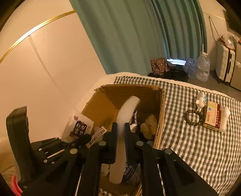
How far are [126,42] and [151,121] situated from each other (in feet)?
2.665

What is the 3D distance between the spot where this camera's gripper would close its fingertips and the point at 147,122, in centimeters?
15.7

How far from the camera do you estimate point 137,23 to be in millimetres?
830

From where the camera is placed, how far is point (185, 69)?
115.3cm

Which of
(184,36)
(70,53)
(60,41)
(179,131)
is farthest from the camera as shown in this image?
(184,36)

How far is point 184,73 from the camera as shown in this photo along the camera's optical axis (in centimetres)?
117.6

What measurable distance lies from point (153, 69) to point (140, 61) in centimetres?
47.3

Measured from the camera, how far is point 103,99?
335 millimetres

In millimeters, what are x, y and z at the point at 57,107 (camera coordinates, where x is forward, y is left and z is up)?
(444, 360, -36)

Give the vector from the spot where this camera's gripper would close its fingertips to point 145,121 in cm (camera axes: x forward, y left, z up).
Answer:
(13.9, -7.5, -2.6)

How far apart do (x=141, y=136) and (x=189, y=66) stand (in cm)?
145.8

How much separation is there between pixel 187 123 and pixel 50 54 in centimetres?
68.1

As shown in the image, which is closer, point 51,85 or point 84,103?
point 51,85

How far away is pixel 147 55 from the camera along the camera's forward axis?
114.1 centimetres

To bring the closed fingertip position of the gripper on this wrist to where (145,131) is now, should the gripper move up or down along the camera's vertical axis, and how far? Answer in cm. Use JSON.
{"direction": "down", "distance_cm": 5.2}

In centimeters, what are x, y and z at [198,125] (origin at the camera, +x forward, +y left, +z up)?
(23.1, -27.5, -8.7)

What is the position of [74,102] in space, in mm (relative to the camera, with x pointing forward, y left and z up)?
(527, 283, -12)

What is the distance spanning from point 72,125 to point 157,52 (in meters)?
1.677

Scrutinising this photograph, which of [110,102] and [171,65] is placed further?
[171,65]

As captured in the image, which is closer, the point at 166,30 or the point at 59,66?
the point at 59,66

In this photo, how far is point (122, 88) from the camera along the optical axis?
0.291m

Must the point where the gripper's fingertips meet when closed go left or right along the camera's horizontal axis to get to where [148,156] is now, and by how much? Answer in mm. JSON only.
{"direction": "right", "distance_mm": 20}

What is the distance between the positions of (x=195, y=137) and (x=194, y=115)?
89 mm

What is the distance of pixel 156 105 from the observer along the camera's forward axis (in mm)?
272

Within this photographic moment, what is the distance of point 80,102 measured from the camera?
1.803ft

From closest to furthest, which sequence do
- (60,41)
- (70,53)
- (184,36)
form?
1. (60,41)
2. (70,53)
3. (184,36)

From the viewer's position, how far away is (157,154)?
6.6 cm
